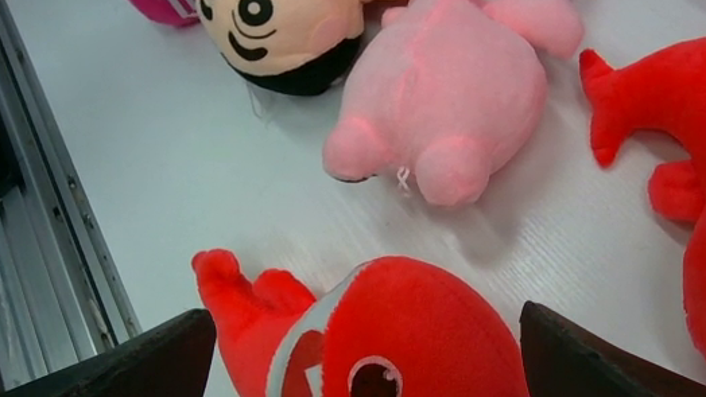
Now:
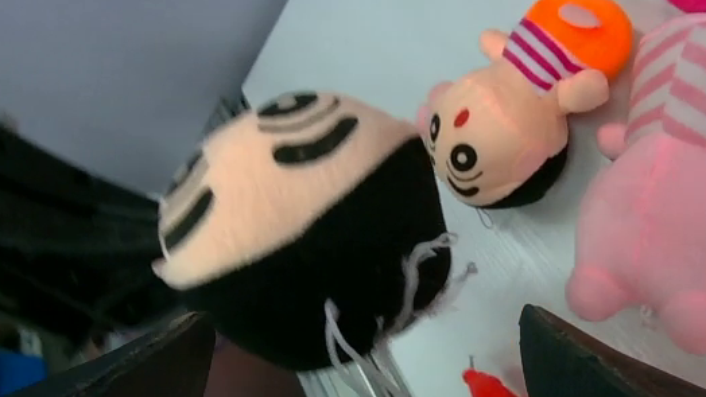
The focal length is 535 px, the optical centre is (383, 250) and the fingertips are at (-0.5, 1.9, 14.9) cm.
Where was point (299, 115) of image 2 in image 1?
out of view
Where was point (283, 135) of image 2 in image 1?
out of view
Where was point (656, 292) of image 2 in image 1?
[416, 137]
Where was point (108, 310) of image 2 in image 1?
out of view
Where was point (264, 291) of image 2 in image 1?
out of view
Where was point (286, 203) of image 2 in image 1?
out of view
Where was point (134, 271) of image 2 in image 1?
out of view
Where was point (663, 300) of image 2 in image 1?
[422, 145]
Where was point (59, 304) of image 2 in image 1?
out of view
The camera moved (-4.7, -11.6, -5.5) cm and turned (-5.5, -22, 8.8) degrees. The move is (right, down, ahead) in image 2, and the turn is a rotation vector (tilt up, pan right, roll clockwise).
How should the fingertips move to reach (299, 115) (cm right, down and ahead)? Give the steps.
Same point in image 1: out of view, so can't triangulate
Estimated depth ≈ 17.7 cm
Right of the camera = (x - centre x) × depth / focal length = (299 - 383) × 17.7 / 535 = -2.8 cm
Down from the camera = (y - centre y) × depth / focal length = (115 - 250) × 17.7 / 535 = -4.5 cm
From the fingertips = (right, down, depth) - fingertips = (-2.8, -4.5, 17.7) - (-0.5, 1.9, 14.9) = (-2.3, -6.4, 2.8) cm
Between the fingers? no
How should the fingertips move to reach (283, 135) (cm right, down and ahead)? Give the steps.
Same point in image 1: out of view, so can't triangulate
Estimated depth ≈ 17.1 cm
Right of the camera = (x - centre x) × depth / focal length = (283 - 383) × 17.1 / 535 = -3.2 cm
Down from the camera = (y - centre y) × depth / focal length = (135 - 250) × 17.1 / 535 = -3.7 cm
From the fingertips = (right, down, depth) - fingertips = (-3.2, -3.7, 17.1) - (-0.5, 1.9, 14.9) = (-2.7, -5.6, 2.2) cm
Between the fingers? no
